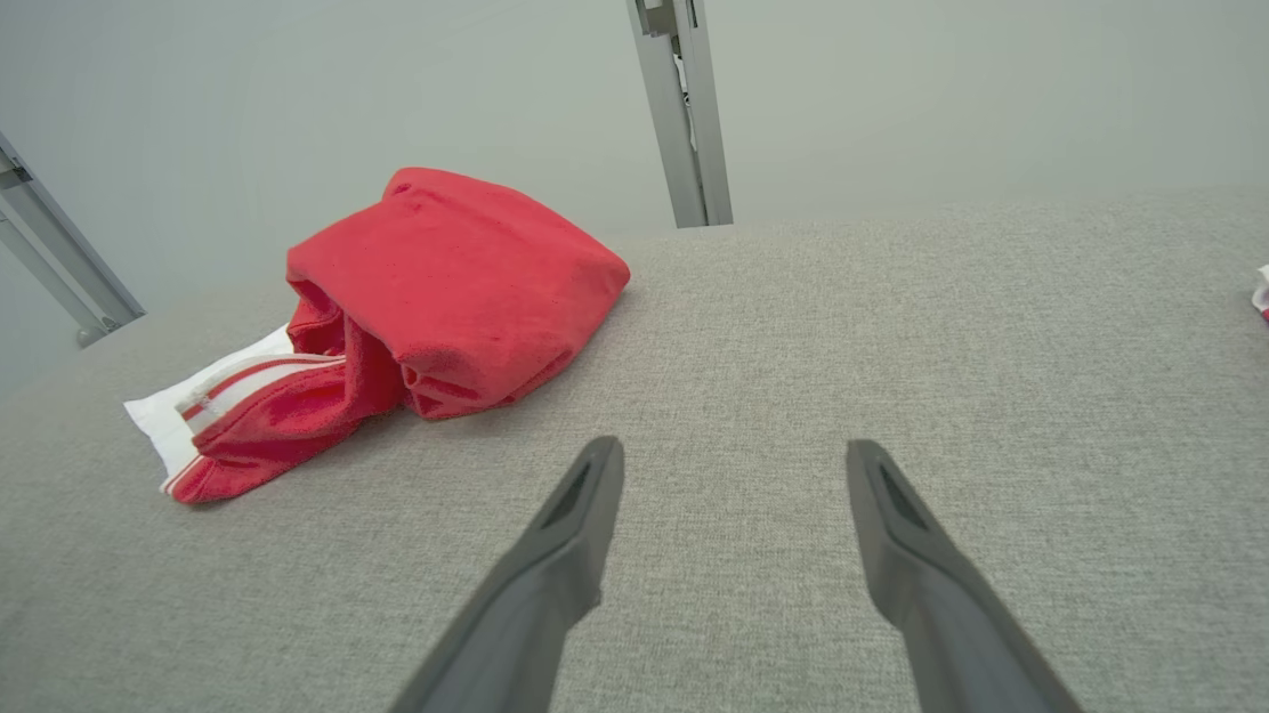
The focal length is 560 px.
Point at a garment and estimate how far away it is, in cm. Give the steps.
Location: (458, 286)
Edges: (171, 494), (557, 215)
Size in pixels = √((557 - 171)² + (494 - 215)²) = 476 px
Physical size ≈ 21.9 cm
Depth = focal length · physical size / size in pixels = 560 · 21.9 / 476 = 25.8 cm
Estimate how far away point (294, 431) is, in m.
0.236
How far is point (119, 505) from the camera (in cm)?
26.3
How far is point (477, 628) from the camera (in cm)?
6.8
